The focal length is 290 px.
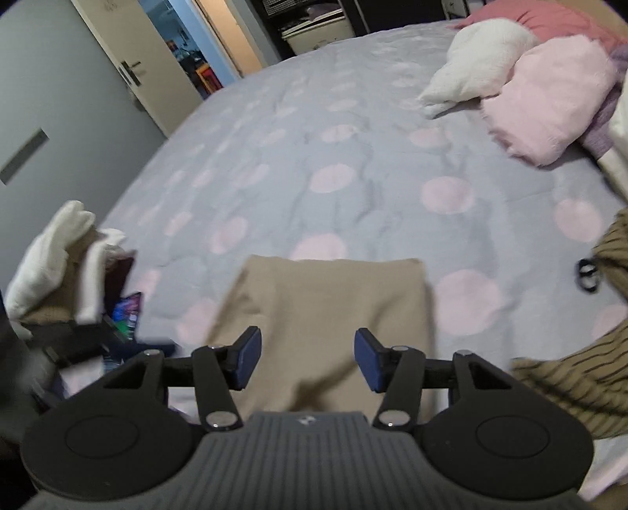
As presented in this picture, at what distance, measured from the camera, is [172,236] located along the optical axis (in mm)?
533

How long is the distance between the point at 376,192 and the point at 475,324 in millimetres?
229

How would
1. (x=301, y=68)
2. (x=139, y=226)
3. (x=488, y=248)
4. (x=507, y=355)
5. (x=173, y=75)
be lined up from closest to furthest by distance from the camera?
(x=507, y=355) → (x=488, y=248) → (x=139, y=226) → (x=301, y=68) → (x=173, y=75)

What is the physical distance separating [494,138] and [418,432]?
0.44 metres

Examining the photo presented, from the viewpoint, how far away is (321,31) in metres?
1.82

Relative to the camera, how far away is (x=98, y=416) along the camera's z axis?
0.05m

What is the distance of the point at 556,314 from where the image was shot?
7.85 inches

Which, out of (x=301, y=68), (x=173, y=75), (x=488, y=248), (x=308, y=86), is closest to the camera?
(x=488, y=248)

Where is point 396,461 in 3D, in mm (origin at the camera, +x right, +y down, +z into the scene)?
(16, 37, 44)

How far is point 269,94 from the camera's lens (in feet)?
2.94

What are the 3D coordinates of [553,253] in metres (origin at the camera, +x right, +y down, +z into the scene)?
(0.256, -0.012, 0.232)

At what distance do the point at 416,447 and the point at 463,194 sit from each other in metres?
0.35

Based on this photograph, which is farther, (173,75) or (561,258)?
(173,75)

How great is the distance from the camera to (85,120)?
4.356 feet

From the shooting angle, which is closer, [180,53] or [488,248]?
[488,248]

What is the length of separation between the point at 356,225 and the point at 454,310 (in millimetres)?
170

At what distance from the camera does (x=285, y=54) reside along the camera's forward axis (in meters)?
2.03

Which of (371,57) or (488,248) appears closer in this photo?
(488,248)

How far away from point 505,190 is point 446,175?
85mm

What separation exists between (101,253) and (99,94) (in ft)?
6.14

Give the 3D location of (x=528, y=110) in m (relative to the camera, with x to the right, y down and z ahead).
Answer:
(0.299, -0.212, 0.278)

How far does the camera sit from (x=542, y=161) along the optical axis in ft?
0.88

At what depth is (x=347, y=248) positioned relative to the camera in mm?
349
